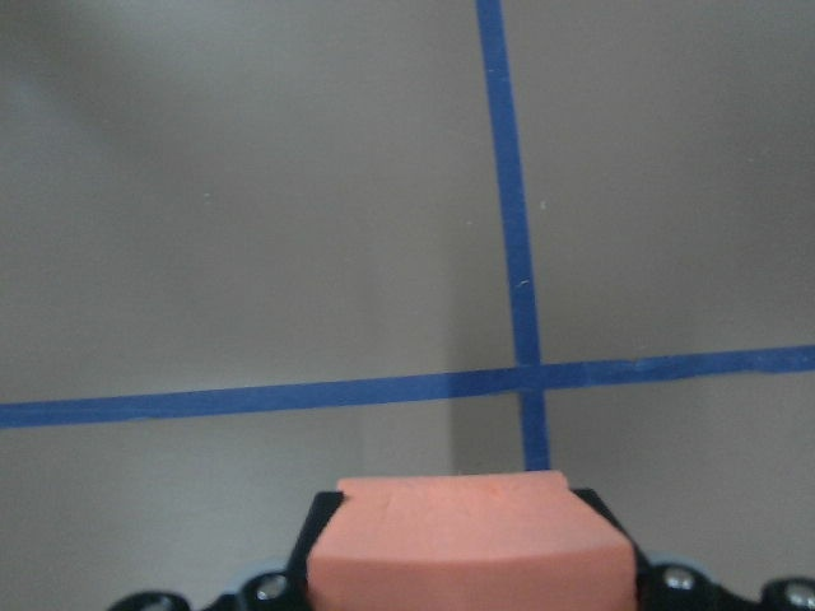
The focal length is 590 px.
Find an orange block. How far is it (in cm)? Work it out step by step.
Location: (511, 541)
Edges: (317, 541), (628, 541)
Size in the image = 628 - 317 = 311 px
Actual size: about 6.2 cm
Distance from the camera = focal length * actual size / size in the image = 590 * 6.2 / 311 = 11.8 cm
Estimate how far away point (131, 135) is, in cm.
24.4
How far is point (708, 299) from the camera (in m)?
0.229
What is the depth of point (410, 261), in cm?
23.5
